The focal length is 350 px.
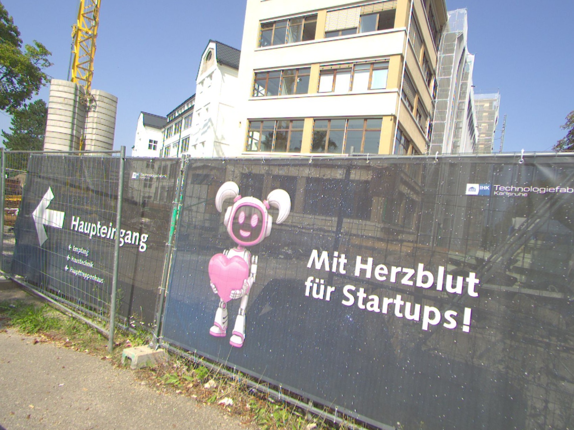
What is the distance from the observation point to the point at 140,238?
12.8 ft

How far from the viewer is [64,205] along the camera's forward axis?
4.37m

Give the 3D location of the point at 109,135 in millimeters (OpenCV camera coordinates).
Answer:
(-9460, -4102, 19561)

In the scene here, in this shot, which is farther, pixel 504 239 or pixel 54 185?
pixel 54 185

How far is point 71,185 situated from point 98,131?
16.5m

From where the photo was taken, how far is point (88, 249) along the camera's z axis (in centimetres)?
440

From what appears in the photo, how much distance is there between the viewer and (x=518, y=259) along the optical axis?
1.97 m

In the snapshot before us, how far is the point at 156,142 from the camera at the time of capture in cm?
8006

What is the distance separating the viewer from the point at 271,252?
115 inches

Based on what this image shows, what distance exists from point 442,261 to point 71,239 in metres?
4.54

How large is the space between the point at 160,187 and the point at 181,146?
211 ft

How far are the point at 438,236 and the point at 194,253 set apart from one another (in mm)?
2198

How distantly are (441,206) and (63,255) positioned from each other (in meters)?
4.56

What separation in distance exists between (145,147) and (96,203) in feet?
266

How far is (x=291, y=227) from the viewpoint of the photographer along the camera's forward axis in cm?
282

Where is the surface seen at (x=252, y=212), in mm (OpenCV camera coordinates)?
(-299, -19, 3089)

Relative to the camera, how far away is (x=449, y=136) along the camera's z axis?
2160 mm

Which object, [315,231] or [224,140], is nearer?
[315,231]

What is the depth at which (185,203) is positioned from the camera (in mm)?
3558

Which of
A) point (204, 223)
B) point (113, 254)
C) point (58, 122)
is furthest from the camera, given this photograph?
point (58, 122)

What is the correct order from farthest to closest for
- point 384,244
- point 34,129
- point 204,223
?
point 34,129, point 204,223, point 384,244

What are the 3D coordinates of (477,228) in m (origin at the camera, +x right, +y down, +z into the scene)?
(1.17, 0.08, 2.11)

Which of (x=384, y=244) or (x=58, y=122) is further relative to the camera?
(x=58, y=122)
